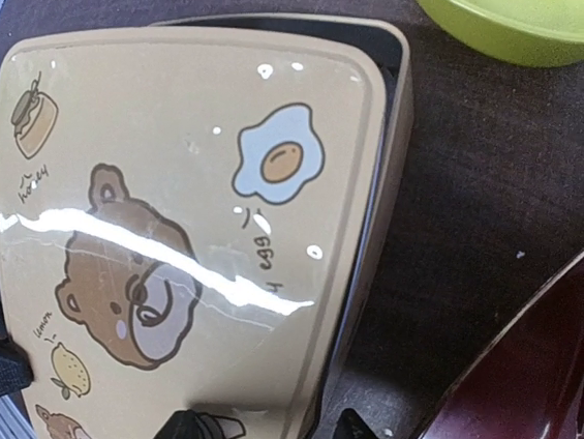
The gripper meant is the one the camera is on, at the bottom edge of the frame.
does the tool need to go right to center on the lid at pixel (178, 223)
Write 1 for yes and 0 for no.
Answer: 0
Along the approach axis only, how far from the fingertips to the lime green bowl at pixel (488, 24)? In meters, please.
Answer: 0.03 meters.
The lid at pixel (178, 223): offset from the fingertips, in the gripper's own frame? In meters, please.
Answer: Left: 0.02 meters, up: 0.06 meters, forward: 0.01 meters.
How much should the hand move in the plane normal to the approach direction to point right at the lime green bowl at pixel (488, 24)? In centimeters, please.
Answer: Right: 7 centimeters, up: 11 centimeters.
